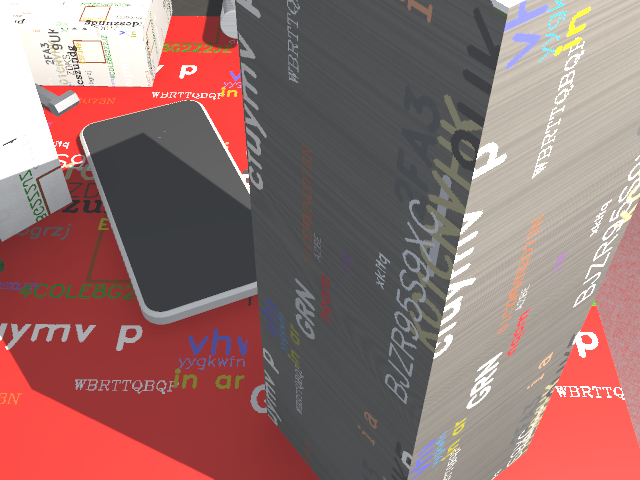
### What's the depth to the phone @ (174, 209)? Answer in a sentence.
The phone @ (174, 209) sits about 37.2 centimeters away.

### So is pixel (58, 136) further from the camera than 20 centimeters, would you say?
yep

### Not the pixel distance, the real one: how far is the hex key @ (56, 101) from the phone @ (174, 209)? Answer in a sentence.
I get 11.7 centimeters.

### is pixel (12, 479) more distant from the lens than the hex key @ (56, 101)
nope

